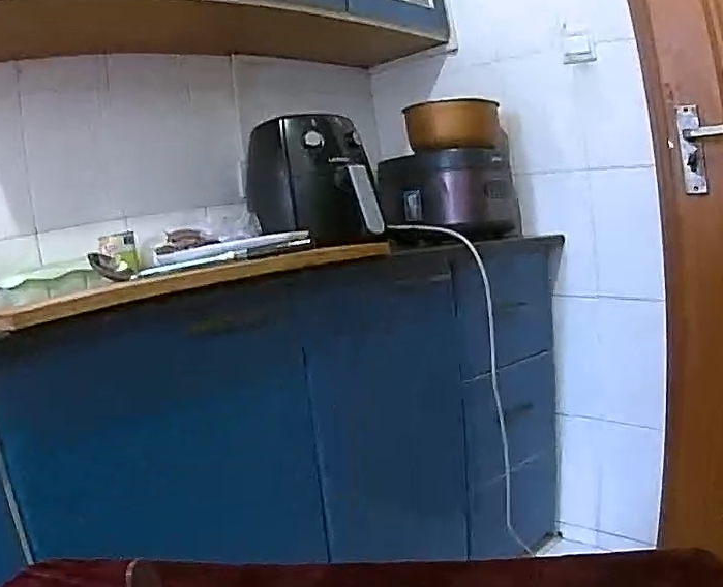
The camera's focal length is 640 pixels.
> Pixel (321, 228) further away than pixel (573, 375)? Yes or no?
no
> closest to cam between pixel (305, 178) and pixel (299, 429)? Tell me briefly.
That's pixel (299, 429).
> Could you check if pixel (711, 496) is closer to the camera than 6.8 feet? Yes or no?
yes
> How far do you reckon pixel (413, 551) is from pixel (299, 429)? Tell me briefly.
Straight line: 1.3 feet.
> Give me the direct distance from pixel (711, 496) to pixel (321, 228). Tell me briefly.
It's about 3.2 feet.
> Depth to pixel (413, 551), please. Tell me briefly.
It's 3.7 feet away.
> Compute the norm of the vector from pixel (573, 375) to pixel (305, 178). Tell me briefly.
Best guess: 2.6 feet.
